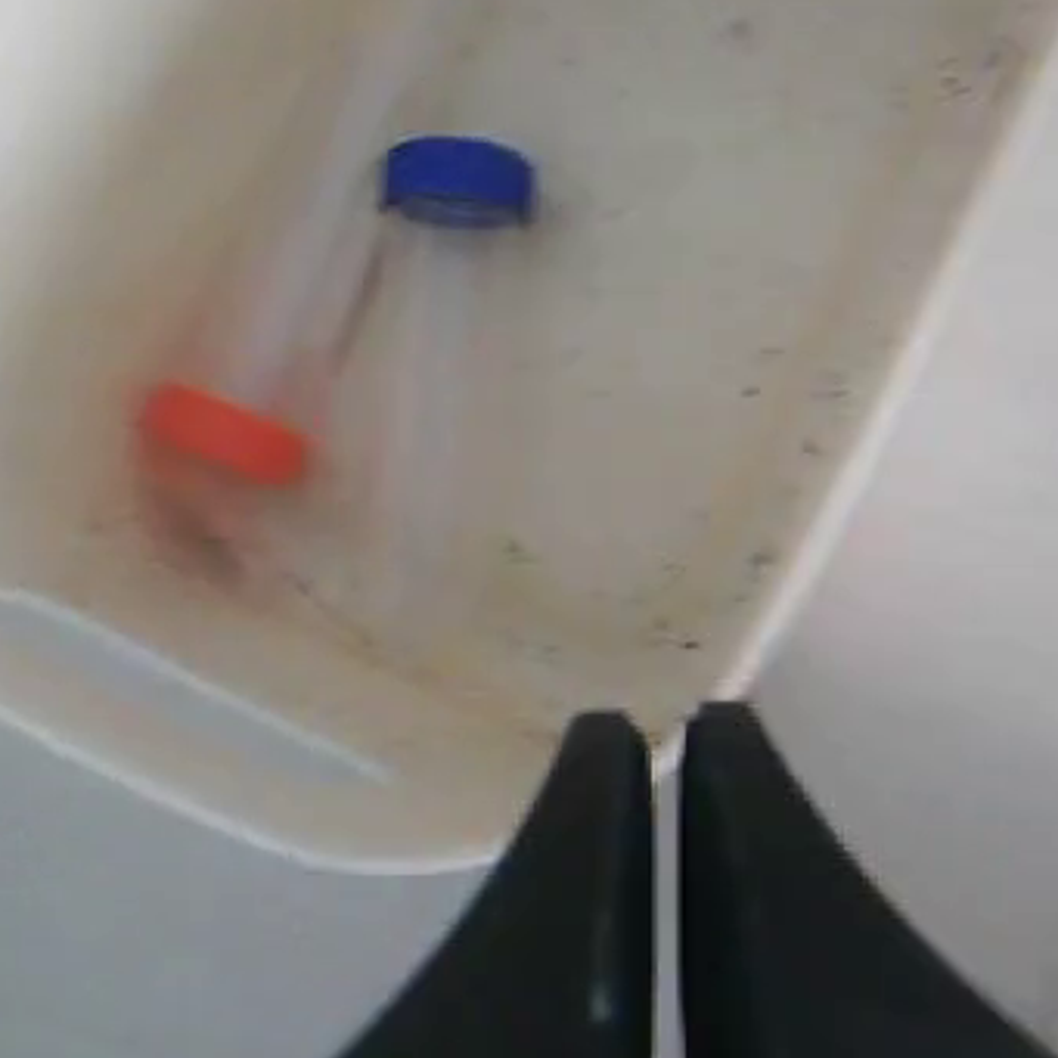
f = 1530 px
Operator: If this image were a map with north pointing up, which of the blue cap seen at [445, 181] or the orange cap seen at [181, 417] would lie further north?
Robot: The blue cap.
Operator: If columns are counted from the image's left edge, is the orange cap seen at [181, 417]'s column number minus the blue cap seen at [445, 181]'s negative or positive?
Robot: Negative.
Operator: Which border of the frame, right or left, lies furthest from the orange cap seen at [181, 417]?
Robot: Right.
